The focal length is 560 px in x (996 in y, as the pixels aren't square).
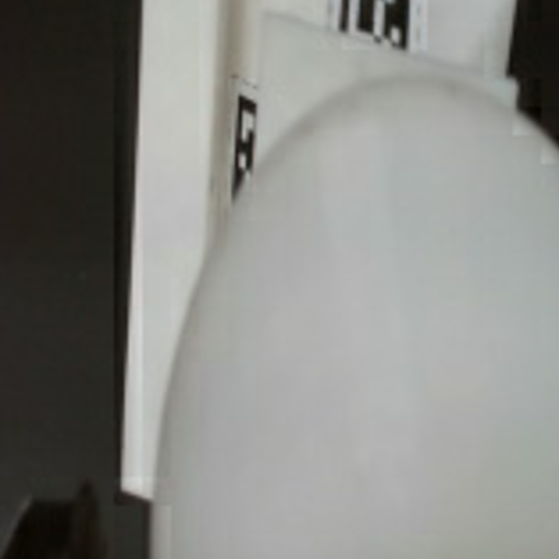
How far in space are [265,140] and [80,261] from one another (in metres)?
0.098

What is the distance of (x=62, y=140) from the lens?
0.194 metres

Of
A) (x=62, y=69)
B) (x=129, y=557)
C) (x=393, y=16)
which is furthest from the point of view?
(x=129, y=557)

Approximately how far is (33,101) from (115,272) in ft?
0.134

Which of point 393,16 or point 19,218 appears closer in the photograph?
point 393,16

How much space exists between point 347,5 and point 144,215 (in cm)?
6.9

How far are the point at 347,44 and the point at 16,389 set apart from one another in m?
0.150

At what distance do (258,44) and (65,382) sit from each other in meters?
0.099

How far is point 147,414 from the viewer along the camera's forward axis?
0.176 m

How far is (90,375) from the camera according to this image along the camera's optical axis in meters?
0.207

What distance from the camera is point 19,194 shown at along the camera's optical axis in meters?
0.198

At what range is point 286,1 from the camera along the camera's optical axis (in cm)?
16.8

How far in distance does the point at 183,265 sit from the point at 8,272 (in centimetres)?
7.3

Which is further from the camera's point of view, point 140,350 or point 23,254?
point 23,254

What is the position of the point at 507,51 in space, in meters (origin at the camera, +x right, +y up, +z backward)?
(0.071, 0.040, -0.169)

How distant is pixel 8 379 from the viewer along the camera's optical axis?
21.0cm

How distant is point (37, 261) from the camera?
0.202m

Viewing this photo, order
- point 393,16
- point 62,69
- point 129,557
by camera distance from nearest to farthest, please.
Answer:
point 393,16
point 62,69
point 129,557

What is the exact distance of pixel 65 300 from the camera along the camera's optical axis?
203 mm

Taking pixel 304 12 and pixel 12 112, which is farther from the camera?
pixel 12 112

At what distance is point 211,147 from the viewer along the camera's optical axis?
0.546ft

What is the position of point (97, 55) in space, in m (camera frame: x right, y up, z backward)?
(-0.059, 0.041, -0.188)

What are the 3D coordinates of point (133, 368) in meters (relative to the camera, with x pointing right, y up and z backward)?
(-0.044, -0.015, -0.175)
